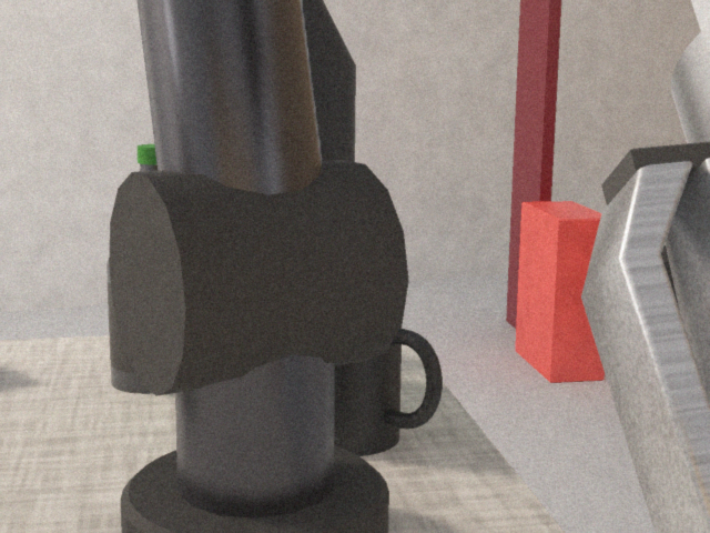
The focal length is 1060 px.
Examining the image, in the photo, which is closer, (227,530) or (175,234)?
(175,234)

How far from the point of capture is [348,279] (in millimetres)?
475

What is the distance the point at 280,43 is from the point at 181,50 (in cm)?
4.4

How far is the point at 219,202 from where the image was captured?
45.6 centimetres

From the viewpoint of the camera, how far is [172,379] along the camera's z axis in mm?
459

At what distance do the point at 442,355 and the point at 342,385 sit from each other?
225.3cm

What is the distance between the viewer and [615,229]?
8.54 inches

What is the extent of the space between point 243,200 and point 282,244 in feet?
0.085

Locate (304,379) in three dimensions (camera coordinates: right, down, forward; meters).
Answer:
(-0.023, 0.052, 0.488)

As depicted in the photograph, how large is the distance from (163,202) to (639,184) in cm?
27.2

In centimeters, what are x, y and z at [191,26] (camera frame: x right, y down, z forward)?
(-7.3, -10.7, 47.2)

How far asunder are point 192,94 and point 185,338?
0.110 meters

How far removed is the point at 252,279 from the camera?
452 mm

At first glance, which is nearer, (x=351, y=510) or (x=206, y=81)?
(x=206, y=81)

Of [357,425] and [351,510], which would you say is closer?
[351,510]

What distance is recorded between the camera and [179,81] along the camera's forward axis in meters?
0.474

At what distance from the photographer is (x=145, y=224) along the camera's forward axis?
0.469 m

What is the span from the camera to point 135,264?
48.6 cm

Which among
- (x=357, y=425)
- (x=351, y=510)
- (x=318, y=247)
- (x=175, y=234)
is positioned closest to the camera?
(x=175, y=234)

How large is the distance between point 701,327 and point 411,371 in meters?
0.602

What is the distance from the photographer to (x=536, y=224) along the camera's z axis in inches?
107.20

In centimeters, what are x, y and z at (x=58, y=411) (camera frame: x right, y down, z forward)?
(-20.2, 9.9, 72.4)

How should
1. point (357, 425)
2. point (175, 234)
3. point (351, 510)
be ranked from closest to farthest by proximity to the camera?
point (175, 234) < point (351, 510) < point (357, 425)
